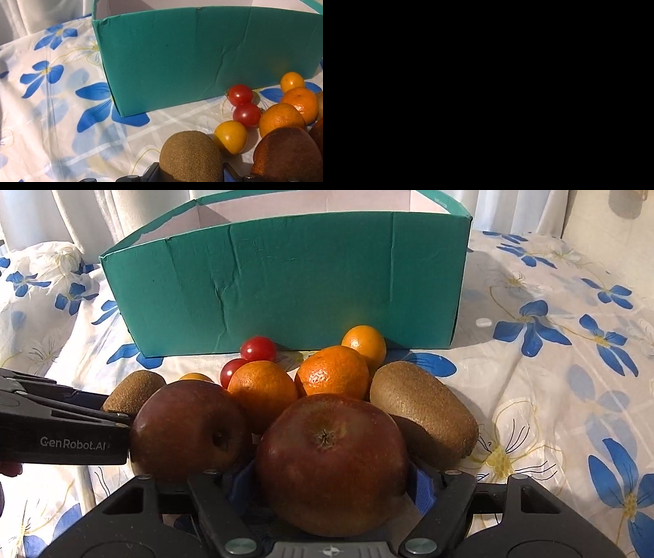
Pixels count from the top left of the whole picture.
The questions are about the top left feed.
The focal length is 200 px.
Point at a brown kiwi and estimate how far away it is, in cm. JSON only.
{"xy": [190, 165], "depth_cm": 12.4}
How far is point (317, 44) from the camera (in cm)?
20.1
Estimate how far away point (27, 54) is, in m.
0.272
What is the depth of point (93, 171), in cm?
15.9
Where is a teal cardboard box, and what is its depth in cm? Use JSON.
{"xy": [202, 50], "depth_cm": 16.1}
